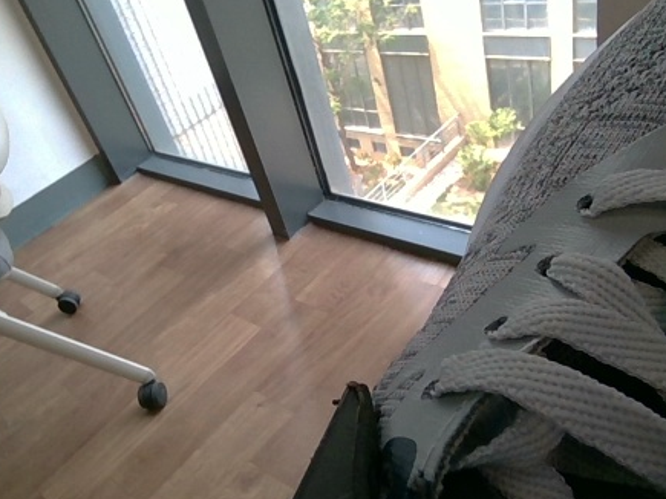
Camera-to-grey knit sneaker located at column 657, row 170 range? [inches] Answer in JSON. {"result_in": 3.8}
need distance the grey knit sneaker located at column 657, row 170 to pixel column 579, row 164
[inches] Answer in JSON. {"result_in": 0.9}
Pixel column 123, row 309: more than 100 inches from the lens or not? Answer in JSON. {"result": false}
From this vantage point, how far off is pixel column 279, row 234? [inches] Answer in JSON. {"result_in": 61.4}
